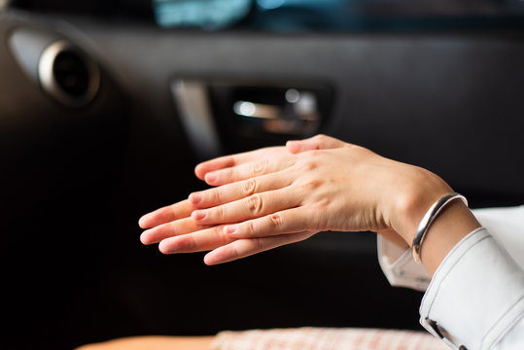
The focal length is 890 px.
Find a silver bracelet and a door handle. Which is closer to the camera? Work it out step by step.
Silver bracelet: pixel (430, 220), depth ~ 62.5 cm
Door handle: pixel (284, 115), depth ~ 107.2 cm
Comparison: 62.5 < 107.2
Closer to the camera: silver bracelet
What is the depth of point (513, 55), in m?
0.950
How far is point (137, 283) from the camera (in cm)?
114.9
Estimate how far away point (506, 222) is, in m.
0.709
